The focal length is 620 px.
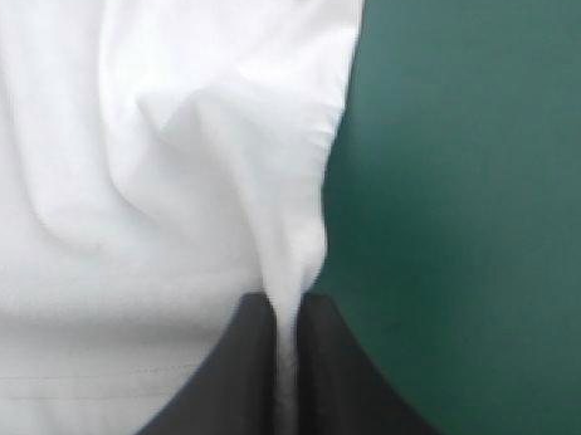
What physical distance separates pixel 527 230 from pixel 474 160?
3.5cm

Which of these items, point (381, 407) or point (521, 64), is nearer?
point (381, 407)

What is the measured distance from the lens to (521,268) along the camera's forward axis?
0.840 ft

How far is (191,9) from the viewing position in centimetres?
25.7

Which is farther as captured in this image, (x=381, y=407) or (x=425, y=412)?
(x=425, y=412)

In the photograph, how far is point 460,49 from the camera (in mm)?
249

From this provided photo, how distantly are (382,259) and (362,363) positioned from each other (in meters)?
0.175

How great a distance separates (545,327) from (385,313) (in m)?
0.063

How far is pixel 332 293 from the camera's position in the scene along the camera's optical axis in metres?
0.271

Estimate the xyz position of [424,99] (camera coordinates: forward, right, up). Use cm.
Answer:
(25.4, 5.5, 4.8)

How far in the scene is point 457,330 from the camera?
26.4 cm

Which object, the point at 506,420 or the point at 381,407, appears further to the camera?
the point at 506,420

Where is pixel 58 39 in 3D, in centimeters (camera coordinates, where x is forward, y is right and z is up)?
(25.9, -9.8, 7.5)

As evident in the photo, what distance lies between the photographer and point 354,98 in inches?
10.21

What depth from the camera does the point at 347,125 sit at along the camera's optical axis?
261mm

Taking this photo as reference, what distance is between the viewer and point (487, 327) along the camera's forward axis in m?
0.261

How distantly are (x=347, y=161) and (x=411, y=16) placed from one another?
2.55 inches

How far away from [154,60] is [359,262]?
121 mm

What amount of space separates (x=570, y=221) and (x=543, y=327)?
0.044m

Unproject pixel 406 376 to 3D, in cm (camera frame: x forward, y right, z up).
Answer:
(26.9, 4.9, -6.7)

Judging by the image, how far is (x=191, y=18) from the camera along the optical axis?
25.7 cm
